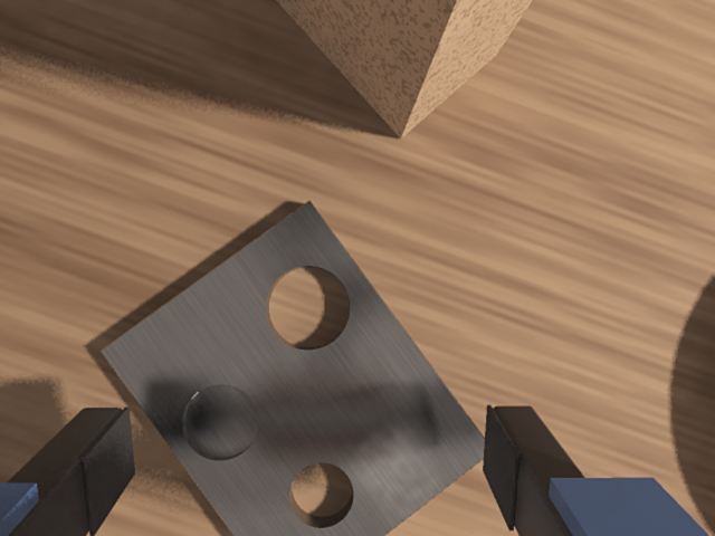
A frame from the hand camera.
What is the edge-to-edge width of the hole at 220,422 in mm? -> 26
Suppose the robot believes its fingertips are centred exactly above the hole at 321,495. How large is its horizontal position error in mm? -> 26
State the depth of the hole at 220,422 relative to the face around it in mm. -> 4
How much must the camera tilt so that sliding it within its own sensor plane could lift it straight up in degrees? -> 86
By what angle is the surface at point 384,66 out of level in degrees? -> 90
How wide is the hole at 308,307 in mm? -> 30
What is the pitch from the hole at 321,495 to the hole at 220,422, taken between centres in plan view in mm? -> 43
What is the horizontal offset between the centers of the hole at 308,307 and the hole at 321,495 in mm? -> 65
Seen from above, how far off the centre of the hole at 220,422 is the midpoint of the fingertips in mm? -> 32
